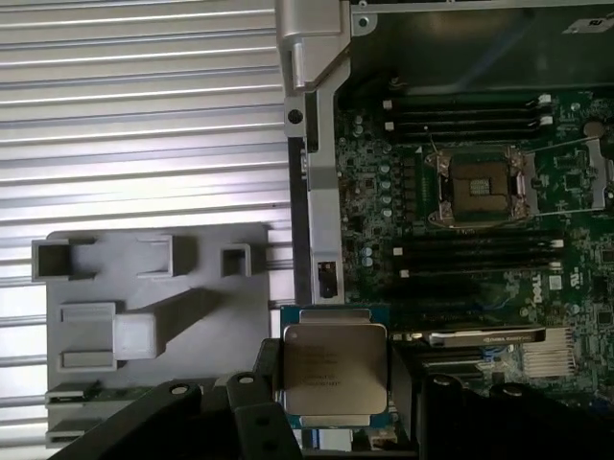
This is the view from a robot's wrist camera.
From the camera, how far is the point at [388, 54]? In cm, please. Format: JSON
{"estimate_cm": 27.8}
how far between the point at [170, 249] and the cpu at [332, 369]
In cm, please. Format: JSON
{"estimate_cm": 23.1}
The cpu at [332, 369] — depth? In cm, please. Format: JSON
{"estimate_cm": 14.0}
